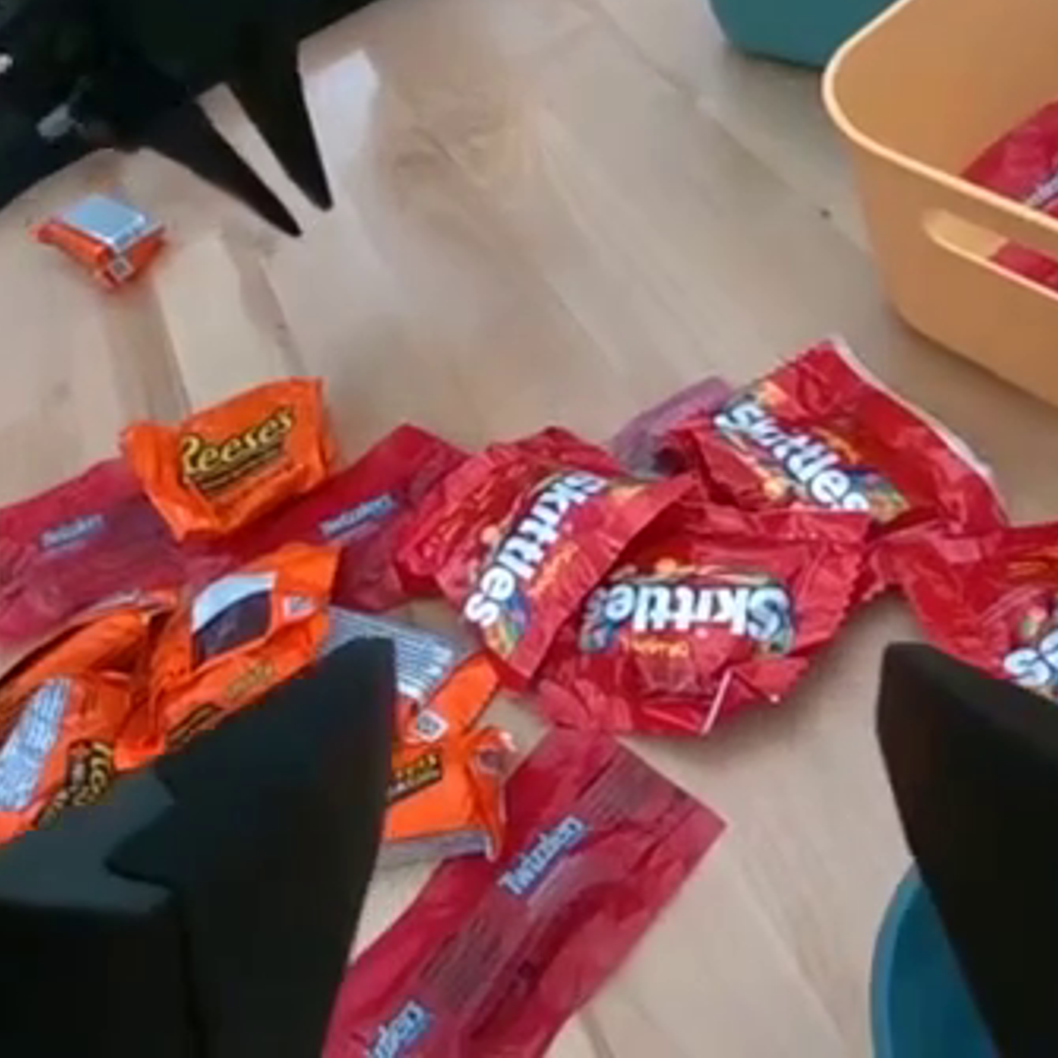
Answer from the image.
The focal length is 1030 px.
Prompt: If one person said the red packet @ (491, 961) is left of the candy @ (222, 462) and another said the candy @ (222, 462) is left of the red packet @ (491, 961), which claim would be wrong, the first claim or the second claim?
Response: the first claim

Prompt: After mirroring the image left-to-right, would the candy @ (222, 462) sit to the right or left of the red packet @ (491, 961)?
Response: right

